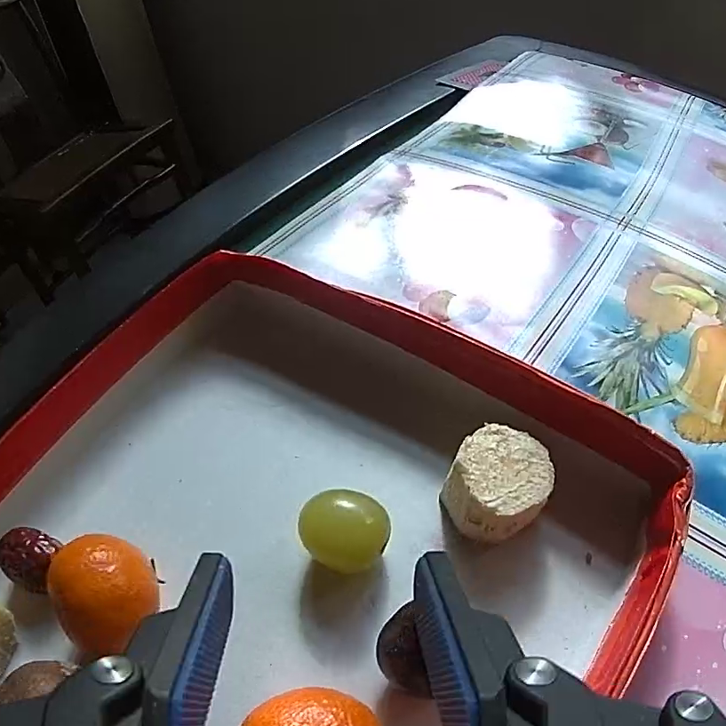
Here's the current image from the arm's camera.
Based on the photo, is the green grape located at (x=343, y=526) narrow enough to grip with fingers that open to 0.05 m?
Yes.
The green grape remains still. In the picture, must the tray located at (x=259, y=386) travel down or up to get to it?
down
